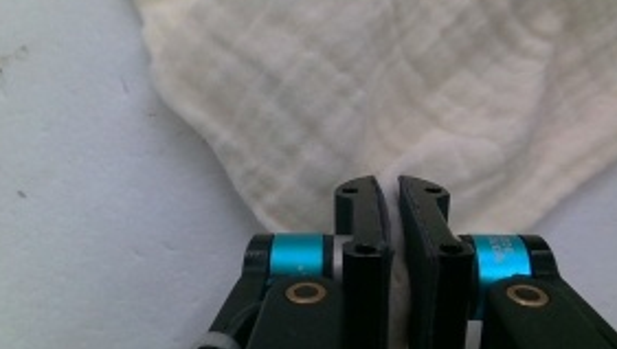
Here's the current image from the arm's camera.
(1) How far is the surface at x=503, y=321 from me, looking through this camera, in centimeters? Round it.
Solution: Roughly 6 cm
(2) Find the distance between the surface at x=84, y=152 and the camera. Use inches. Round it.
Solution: Roughly 5 in
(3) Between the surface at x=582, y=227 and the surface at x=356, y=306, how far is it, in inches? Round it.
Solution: Roughly 3 in
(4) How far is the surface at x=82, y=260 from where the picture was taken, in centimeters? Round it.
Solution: Roughly 12 cm
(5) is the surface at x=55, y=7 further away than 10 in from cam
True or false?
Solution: False
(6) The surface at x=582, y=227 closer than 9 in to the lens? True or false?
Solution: True
